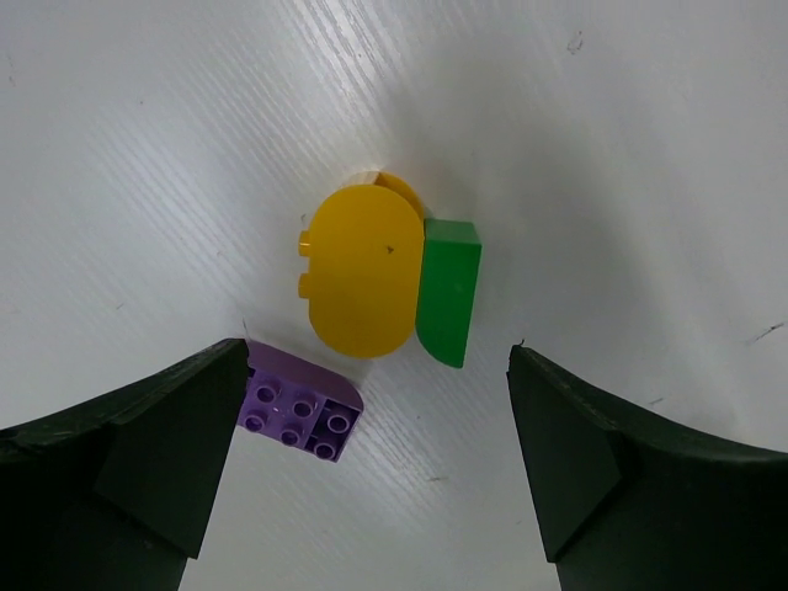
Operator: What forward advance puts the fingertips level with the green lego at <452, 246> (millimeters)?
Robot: 34 millimetres.
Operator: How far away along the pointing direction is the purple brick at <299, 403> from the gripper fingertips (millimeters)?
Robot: 11 millimetres.
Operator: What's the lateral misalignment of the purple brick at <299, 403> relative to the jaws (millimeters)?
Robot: 33 millimetres left.
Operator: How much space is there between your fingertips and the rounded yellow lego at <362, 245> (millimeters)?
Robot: 38 millimetres.
